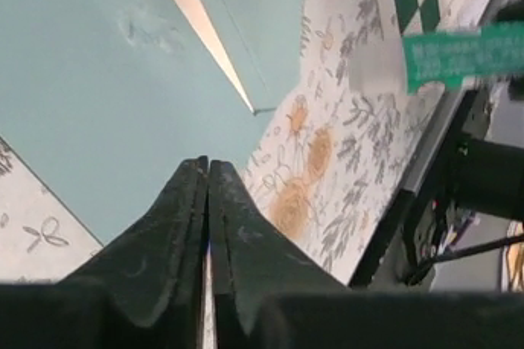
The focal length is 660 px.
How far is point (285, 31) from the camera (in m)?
0.32
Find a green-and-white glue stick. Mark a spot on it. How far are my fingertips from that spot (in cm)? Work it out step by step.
Where the fingertips would meet: at (206, 173), depth: about 14.9 cm
Green-and-white glue stick: at (501, 49), depth: about 20.1 cm
Forward = object depth - fingertip depth = 20.1 - 14.9 = 5.2 cm
Right of the fingertips: about 9.0 cm
Down from the fingertips: about -3.1 cm
Distance = sqrt(forward^2 + right^2 + down^2) = sqrt(5.2^2 + 9.0^2 + (-3.1)^2) = 10.8 cm
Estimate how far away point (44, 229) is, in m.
0.22
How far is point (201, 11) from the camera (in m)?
0.27
